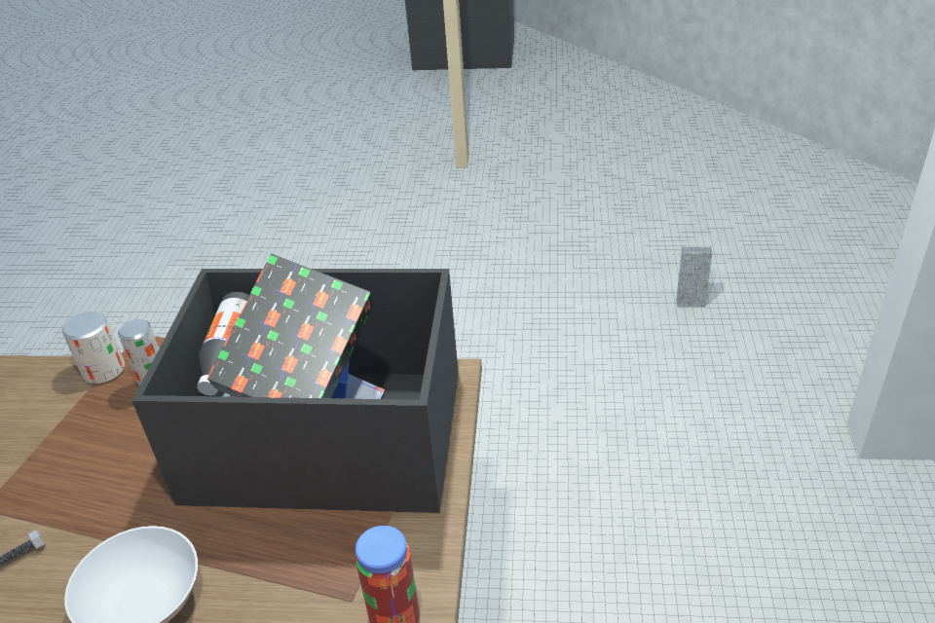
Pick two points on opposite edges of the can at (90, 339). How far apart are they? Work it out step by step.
True span ≈ 12.7 cm
Endpoints: (79, 314), (109, 381)
Span in pixels = √((109 − 79)² + (381 − 314)²) = 73 px
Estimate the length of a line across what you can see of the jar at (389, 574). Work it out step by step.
True span ≈ 6.4 cm
Endpoints: (359, 580), (412, 571)
Span in pixels = √((412 − 359)² + (580 − 571)²) = 54 px
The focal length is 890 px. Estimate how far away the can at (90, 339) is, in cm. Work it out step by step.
Depth = focal length × true span ÷ span in pixels = 890 × 12.7 ÷ 73 = 154.8 cm
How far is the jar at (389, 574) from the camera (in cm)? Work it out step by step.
Depth = focal length × true span ÷ span in pixels = 890 × 6.4 ÷ 54 = 105.5 cm
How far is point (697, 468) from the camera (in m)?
2.278
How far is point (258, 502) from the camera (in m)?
1.309
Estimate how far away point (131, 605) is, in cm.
119.6
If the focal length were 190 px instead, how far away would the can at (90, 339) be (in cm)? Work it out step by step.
Depth = focal length × true span ÷ span in pixels = 190 × 12.7 ÷ 73 = 33.1 cm
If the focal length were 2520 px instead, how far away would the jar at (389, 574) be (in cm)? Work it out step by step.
Depth = focal length × true span ÷ span in pixels = 2520 × 6.4 ÷ 54 = 298.7 cm
